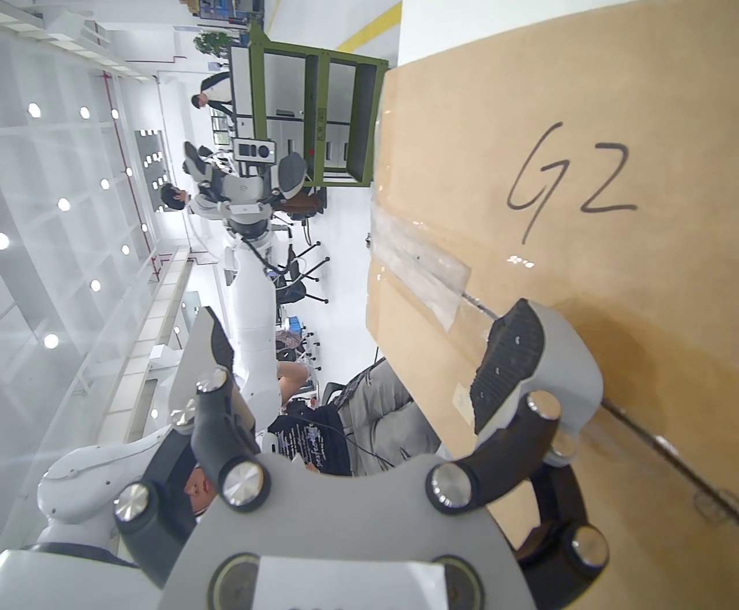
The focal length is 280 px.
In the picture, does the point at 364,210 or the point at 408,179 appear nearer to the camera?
the point at 408,179

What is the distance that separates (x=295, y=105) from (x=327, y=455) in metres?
1.701

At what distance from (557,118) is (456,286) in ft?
0.300

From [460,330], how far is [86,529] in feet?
1.759

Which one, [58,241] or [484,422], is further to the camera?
[58,241]

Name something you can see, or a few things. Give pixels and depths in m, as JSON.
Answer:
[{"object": "cardboard", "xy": [576, 115], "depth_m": 0.087}]

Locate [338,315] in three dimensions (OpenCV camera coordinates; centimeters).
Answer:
(-24.4, 22.5, 306.4)

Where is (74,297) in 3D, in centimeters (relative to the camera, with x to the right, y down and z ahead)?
(-454.6, 4.5, 415.6)

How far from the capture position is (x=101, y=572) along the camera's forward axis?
263mm

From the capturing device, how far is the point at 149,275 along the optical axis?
5.678 metres

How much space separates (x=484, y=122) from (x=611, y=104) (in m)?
0.055

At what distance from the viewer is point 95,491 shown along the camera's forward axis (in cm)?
34.5

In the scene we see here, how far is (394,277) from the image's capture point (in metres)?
0.236

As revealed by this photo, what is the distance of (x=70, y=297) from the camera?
407.1 cm

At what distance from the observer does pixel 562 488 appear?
0.218 ft

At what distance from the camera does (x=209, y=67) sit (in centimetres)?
484.2

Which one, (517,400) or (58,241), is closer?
(517,400)

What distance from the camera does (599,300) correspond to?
0.090 m
